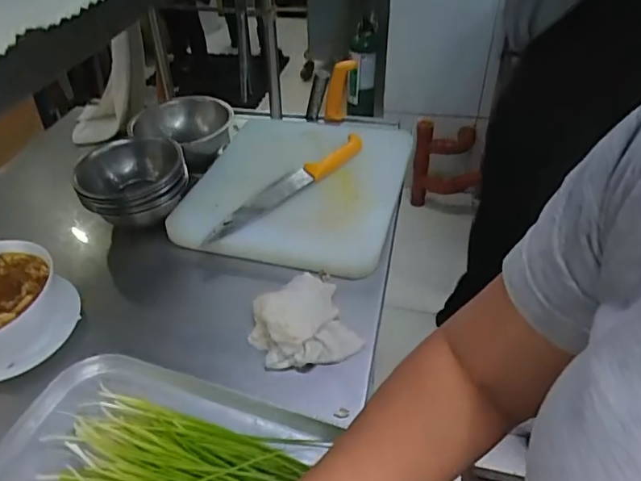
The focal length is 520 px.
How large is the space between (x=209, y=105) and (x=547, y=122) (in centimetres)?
70.6

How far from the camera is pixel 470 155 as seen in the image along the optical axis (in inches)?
89.00

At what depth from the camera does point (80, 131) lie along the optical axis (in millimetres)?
1095

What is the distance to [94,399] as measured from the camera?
1.893ft

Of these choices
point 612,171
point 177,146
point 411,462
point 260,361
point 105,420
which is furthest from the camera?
point 177,146

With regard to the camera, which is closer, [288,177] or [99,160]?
[99,160]

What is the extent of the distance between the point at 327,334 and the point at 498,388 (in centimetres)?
30.1

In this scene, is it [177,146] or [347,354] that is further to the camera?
[177,146]

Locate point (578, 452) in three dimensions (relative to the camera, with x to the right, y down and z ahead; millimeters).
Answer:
(104, 86, 220)

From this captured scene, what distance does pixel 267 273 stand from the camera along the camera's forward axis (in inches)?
30.44

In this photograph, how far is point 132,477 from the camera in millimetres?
507

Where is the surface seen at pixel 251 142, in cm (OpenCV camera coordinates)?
(-14.0, -19.6, 103.2)

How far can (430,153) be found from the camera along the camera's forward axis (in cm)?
219.9

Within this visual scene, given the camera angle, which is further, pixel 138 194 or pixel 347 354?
pixel 138 194

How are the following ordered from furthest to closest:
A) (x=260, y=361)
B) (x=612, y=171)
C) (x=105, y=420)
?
1. (x=260, y=361)
2. (x=105, y=420)
3. (x=612, y=171)

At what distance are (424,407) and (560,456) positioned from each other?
0.544ft

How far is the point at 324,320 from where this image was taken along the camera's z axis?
0.670m

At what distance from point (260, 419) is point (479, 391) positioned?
0.272 metres

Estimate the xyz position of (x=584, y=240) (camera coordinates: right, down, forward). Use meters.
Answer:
(0.127, 0.000, 0.262)

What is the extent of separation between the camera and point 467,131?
2213 mm

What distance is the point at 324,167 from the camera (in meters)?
0.921

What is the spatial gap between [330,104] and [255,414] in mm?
733

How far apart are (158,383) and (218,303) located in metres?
0.152
